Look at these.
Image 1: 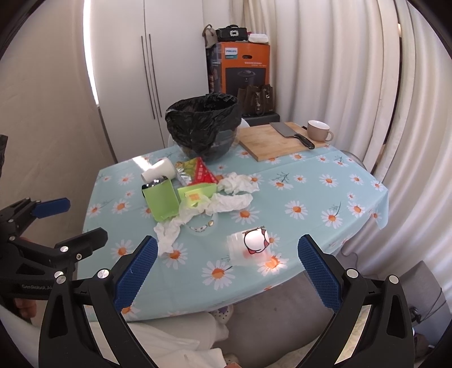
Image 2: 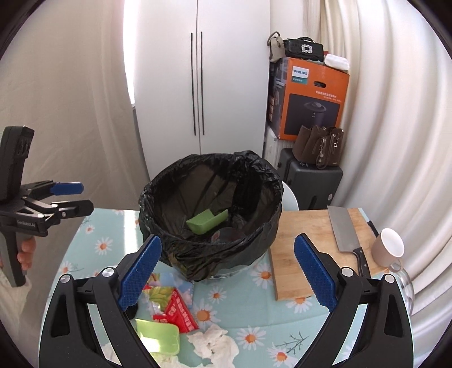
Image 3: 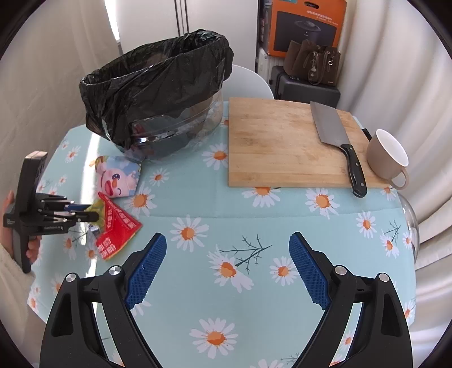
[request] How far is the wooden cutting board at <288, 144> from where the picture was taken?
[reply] 30.2 cm
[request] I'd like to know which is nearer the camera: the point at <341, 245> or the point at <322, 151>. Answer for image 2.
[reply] The point at <341, 245>
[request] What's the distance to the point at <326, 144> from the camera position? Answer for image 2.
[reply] 82.0 cm
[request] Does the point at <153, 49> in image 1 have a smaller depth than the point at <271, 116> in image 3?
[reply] No
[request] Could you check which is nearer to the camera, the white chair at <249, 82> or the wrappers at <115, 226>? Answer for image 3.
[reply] The wrappers
